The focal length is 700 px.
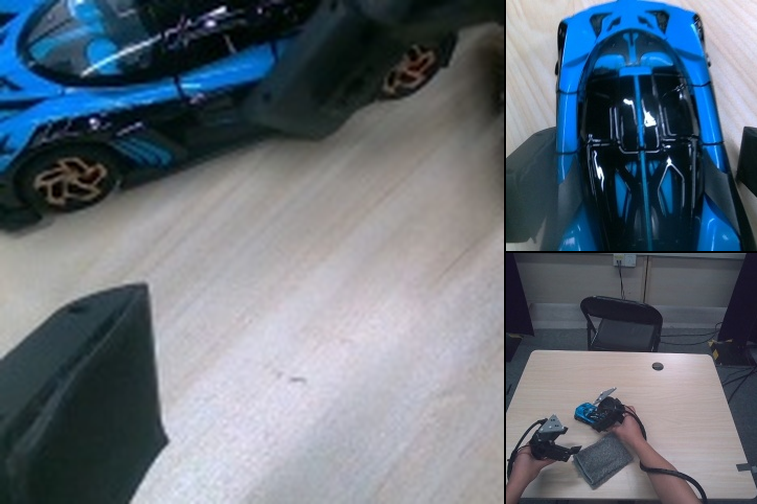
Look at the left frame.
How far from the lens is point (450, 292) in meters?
0.164

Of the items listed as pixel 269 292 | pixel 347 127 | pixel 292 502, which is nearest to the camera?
pixel 292 502

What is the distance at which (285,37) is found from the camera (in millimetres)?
175

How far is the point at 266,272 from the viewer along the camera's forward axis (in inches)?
6.72

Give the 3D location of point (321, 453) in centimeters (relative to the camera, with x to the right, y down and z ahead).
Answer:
(1.5, 4.3, 14.8)

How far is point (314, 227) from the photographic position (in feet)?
0.577

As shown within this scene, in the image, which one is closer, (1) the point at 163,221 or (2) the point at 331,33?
(2) the point at 331,33

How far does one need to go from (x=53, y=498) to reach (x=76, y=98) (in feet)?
0.385

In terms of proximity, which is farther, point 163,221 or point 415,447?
point 163,221

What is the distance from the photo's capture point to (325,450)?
5.83 inches

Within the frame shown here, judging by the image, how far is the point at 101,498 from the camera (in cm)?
8.4

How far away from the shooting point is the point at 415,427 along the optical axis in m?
0.149

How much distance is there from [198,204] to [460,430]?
0.278 feet

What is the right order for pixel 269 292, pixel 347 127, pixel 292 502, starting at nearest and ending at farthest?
pixel 292 502 < pixel 269 292 < pixel 347 127

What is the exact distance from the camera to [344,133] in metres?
0.190

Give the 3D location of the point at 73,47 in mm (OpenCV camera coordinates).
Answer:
(-42, -49, 177)

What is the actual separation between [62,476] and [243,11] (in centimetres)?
13.1

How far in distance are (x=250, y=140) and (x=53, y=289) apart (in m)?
0.061

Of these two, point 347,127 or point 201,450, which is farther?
point 347,127

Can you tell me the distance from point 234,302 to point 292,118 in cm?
4.6

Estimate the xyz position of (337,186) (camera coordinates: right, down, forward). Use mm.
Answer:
(23, -17, 181)

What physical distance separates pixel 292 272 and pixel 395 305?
26mm

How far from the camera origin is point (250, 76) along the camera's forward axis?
17.2 cm
